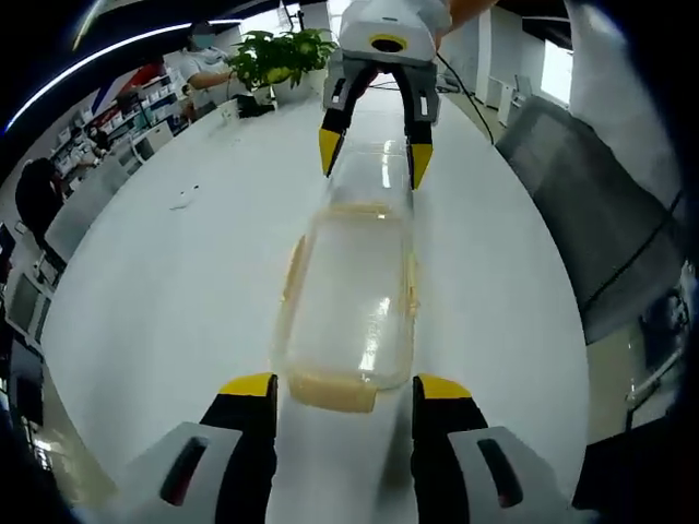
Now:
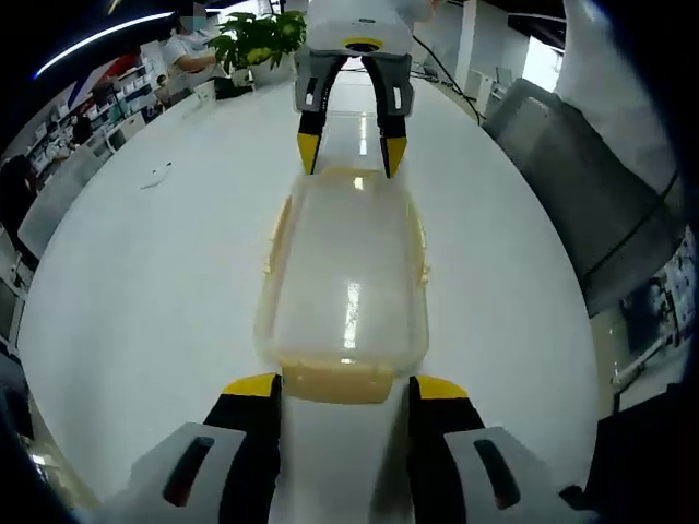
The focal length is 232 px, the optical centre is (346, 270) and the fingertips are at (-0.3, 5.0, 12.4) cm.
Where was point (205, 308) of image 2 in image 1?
[230, 326]
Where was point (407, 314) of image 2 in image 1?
[398, 341]
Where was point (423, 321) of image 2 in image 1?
[409, 349]
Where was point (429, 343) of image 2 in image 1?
[413, 366]
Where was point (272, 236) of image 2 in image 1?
[286, 273]
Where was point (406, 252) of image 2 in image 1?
[402, 287]
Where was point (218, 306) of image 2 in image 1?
[242, 325]
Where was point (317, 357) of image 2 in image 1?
[319, 373]
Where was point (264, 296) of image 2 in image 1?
[280, 320]
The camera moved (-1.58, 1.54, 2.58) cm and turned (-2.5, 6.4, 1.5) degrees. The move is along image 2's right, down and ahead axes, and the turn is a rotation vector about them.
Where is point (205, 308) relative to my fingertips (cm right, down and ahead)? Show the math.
In image 1: (230, 326)
Lens distortion: too large to triangulate
Depth ≈ 15.4 cm
Right of the camera ≈ -10.9 cm
Down from the camera ≈ 3.0 cm
Offset = (right, down, depth) − fingertips = (-10.9, 3.0, 15.4) − (-0.3, 5.0, 12.4) = (-10.6, -2.0, 3.0) cm
Between the fingers? no
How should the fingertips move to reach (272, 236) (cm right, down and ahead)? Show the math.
In image 1: (286, 273)
Lens distortion: too large to triangulate
Depth ≈ 18.7 cm
Right of the camera ≈ -6.3 cm
Down from the camera ≈ -2.9 cm
Offset = (right, down, depth) − fingertips = (-6.3, -2.9, 18.7) − (-0.3, 5.0, 12.4) = (-6.0, -7.9, 6.3) cm
Between the fingers? no
